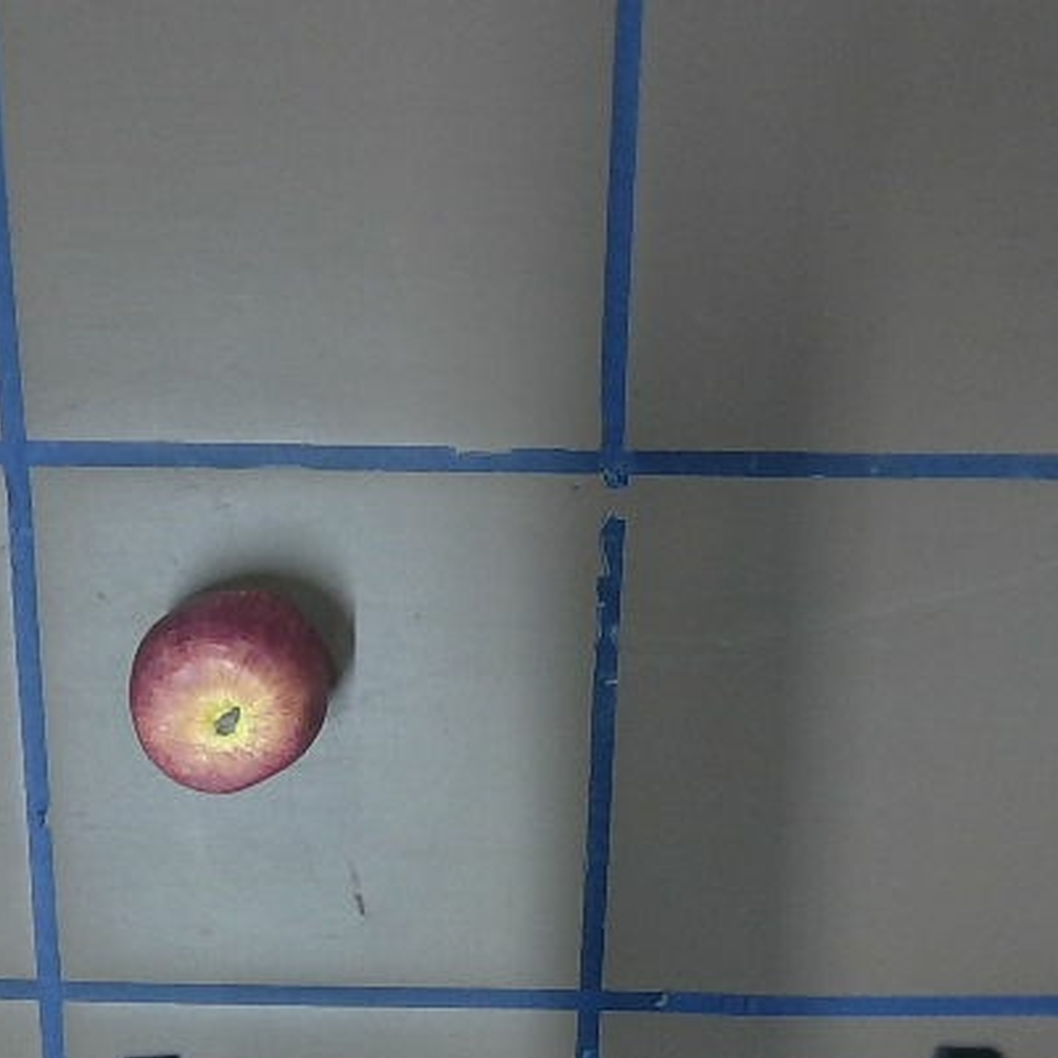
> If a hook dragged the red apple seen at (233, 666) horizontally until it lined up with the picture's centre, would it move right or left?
right
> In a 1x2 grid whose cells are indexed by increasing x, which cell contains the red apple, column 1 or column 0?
column 0
